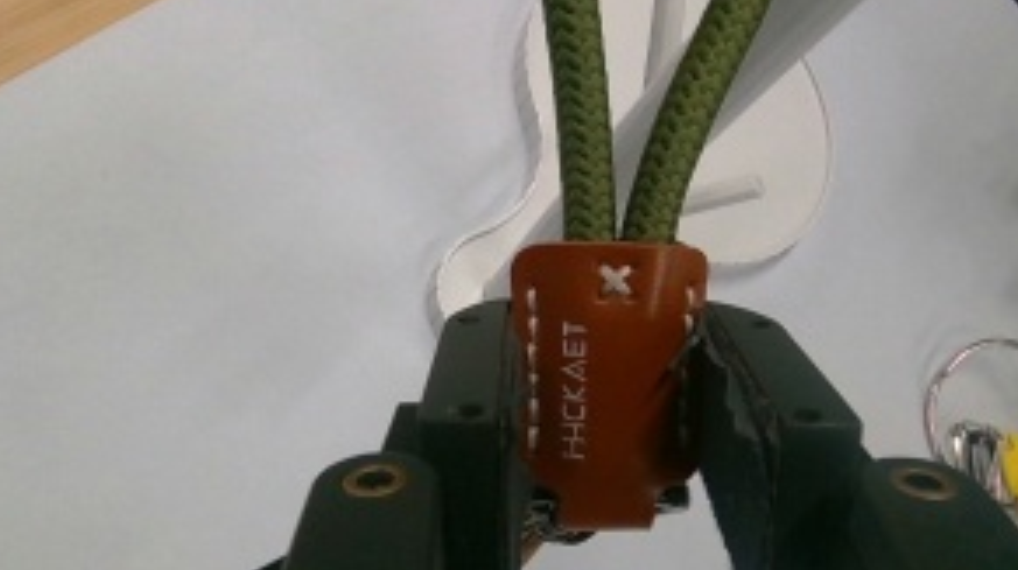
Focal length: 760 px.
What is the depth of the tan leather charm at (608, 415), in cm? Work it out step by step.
Physical size ≈ 3.9 cm
Edge pixels: (608, 243), (608, 526)
Apparent size = 526 − 243 = 283 px
Distance from the camera = focal length × physical size ÷ apparent size = 760 × 3.9 ÷ 283 = 10.5 cm
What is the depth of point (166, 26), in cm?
28.0
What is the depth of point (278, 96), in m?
0.291
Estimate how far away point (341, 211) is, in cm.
29.1
